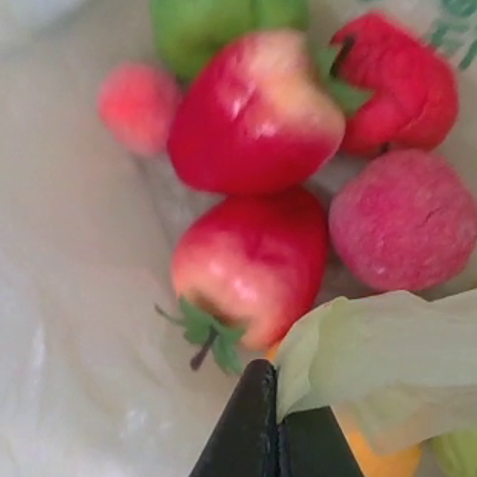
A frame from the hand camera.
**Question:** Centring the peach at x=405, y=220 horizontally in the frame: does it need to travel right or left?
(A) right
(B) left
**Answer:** (B)

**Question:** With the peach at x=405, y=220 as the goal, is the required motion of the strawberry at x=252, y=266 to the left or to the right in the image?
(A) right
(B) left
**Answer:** (A)

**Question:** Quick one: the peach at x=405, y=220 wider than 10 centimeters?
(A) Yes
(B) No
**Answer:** (B)

